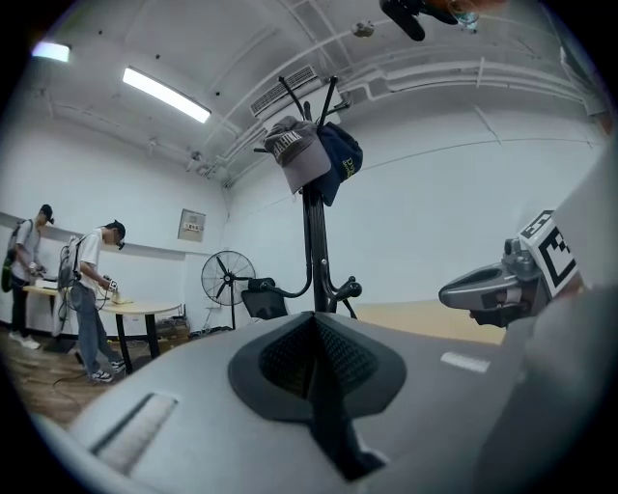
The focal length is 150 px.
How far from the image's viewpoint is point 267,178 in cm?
222.5

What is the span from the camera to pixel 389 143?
1311mm

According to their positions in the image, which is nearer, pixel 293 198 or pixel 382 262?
pixel 382 262

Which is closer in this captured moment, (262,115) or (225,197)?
(262,115)

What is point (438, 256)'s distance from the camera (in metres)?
0.990

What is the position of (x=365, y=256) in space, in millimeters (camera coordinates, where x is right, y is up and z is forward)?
(507, -121, 1316)

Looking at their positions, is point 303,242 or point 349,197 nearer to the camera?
point 349,197

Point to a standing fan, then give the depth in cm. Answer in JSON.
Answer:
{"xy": [227, 279], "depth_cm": 180.9}

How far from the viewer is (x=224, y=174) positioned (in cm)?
252.5

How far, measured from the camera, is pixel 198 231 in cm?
220.9

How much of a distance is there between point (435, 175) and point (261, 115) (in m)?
1.980

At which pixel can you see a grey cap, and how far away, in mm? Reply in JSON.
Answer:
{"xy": [295, 152], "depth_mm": 289}

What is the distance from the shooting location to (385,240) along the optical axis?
124.1cm

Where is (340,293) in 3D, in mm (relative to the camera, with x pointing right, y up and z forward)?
(45, -79, 217)

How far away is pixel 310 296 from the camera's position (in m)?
1.545

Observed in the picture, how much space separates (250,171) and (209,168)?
0.794m

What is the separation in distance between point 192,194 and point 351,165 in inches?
117.68

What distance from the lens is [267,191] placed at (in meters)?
2.176

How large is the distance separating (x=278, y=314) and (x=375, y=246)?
124.8 centimetres
